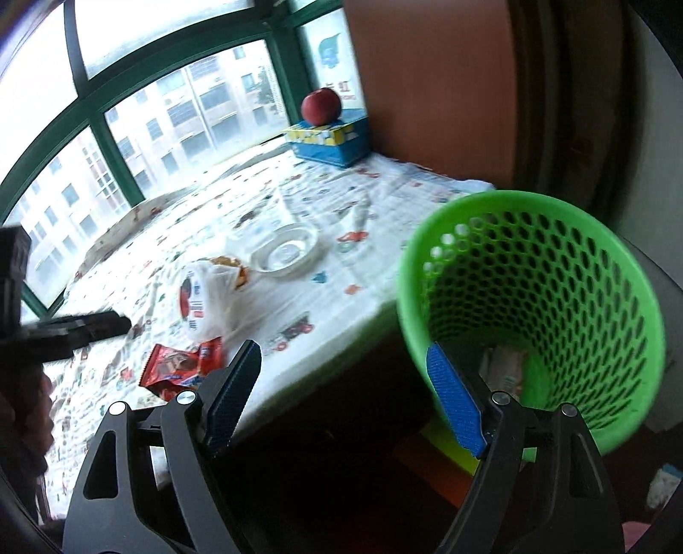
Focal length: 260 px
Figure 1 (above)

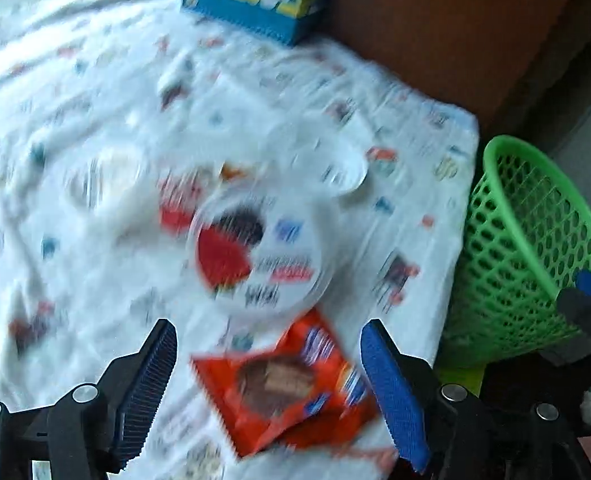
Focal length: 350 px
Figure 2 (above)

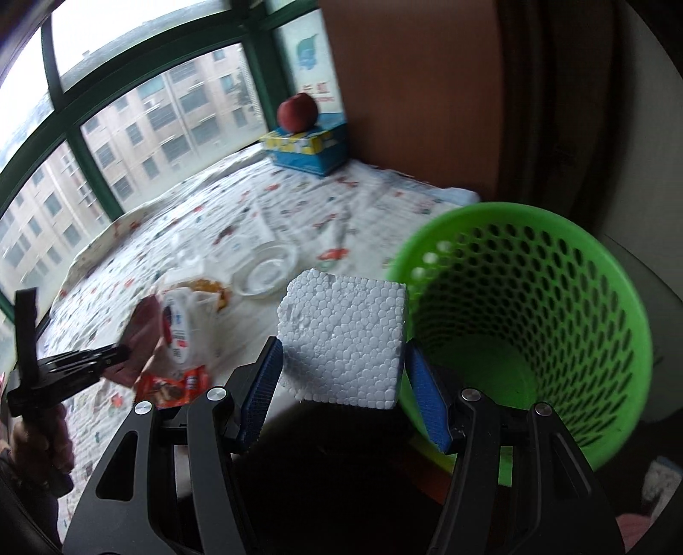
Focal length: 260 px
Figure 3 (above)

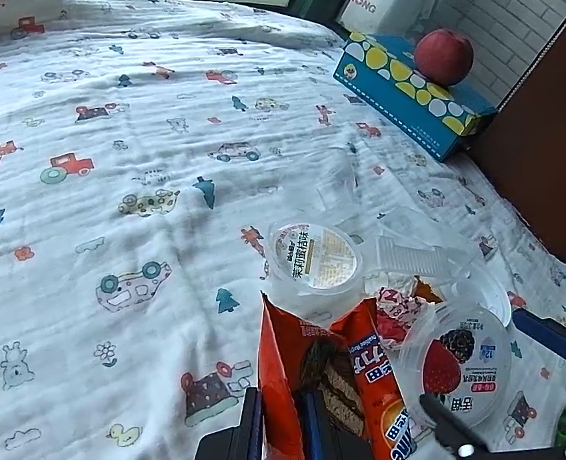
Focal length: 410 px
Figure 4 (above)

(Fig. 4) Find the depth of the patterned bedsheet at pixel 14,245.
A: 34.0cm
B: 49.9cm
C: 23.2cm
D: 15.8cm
C
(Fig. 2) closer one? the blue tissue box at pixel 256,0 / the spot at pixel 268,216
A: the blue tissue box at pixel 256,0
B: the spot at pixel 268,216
B
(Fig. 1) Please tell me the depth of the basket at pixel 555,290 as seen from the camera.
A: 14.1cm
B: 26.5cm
B
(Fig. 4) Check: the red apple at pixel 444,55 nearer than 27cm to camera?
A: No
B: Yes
A
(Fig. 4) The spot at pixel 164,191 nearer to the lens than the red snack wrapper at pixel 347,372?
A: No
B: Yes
A
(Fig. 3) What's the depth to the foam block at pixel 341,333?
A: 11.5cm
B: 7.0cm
A
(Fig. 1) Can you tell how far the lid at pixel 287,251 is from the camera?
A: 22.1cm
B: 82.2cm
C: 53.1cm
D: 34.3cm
D
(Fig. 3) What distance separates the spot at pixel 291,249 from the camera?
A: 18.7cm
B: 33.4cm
B
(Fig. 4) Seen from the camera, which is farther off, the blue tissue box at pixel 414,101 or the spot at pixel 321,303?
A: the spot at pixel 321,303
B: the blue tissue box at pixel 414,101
B
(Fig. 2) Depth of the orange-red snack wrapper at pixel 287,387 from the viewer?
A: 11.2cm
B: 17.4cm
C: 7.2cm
B
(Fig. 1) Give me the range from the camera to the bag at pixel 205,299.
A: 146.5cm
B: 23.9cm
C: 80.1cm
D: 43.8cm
B
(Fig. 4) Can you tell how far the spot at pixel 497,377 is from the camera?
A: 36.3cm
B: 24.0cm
B
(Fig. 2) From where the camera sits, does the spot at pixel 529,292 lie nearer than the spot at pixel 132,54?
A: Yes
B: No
A
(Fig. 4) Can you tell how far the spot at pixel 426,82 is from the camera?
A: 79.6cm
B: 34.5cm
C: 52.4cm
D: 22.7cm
C
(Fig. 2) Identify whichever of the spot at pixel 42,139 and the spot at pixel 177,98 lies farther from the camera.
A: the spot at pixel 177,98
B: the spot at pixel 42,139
A
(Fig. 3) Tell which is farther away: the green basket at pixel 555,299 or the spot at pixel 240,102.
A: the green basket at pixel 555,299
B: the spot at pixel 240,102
B
